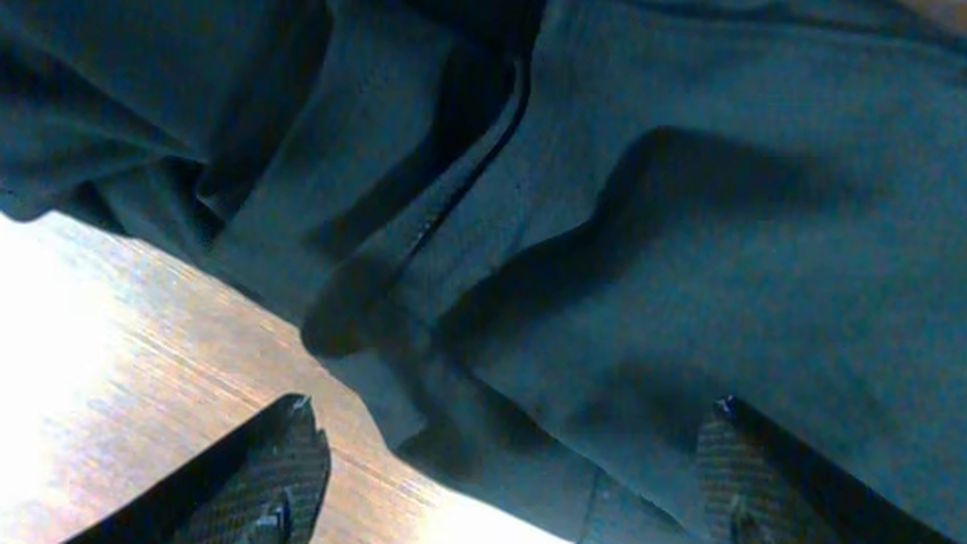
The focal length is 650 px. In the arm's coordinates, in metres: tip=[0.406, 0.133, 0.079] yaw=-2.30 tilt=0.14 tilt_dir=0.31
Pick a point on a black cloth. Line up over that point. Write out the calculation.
Black cloth: at (614, 179)
Spot straight below the gripper: (539, 266)
Offset right in the image ≈ 0.015 m
Offset up in the image ≈ 0.019 m
Image right, in the arm's axes = (cos(yaw), sin(yaw)) = (cos(-2.30), sin(-2.30)) = (-0.666, -0.746)
Image up, in the arm's axes = (-sin(yaw), cos(yaw)) = (0.746, -0.666)
Move = offset right · image right + offset up · image up = 0.015 · (-0.666, -0.746) + 0.019 · (0.746, -0.666) = (0.004, -0.024) m
Target = tip + move = (0.406, 0.133) + (0.004, -0.024) = (0.410, 0.109) m
Length of the move = √(0.004² + (-0.024)²) = 0.024 m
Already lined up (within 0.02 m)? 0.024 ≥ 0.02, so no
